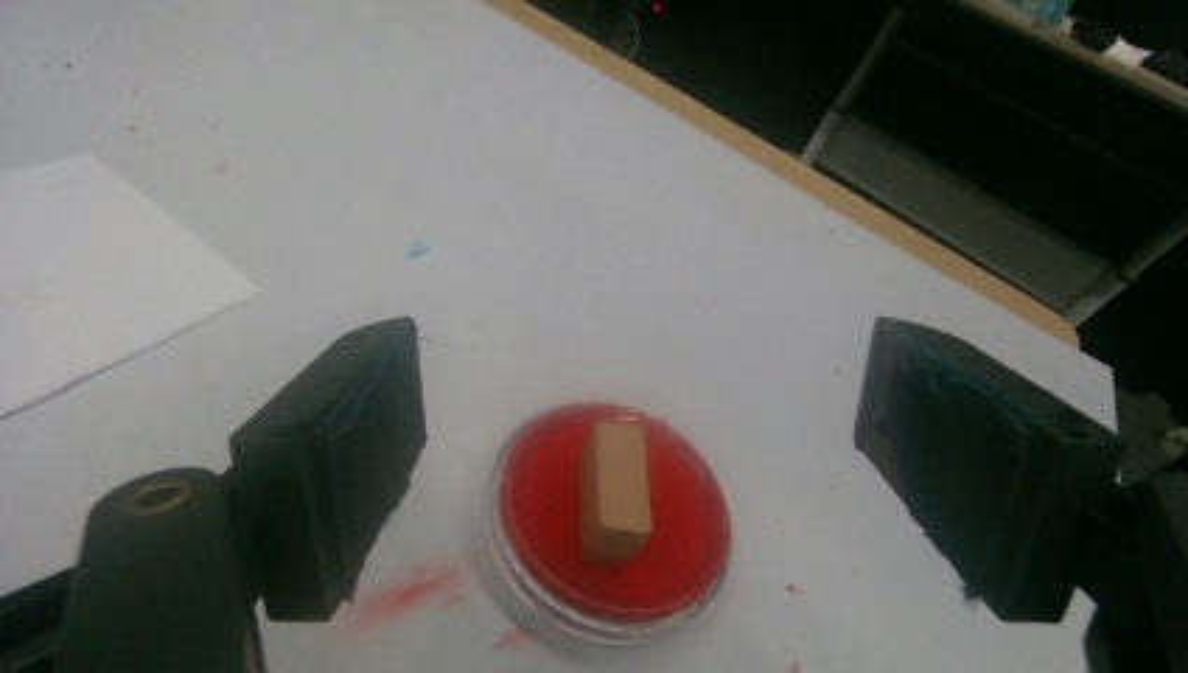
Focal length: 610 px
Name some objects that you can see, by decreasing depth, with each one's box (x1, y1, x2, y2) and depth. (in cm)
1. white paper sheet: [0, 157, 258, 418], 21.1 cm
2. red round dish: [499, 404, 731, 623], 18.5 cm
3. wooden block: [580, 421, 653, 566], 16.5 cm

